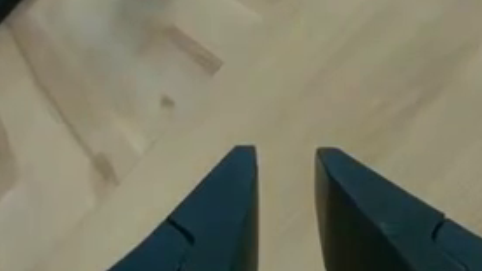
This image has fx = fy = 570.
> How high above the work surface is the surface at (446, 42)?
0.0 in
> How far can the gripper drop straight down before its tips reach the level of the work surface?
4.7 in
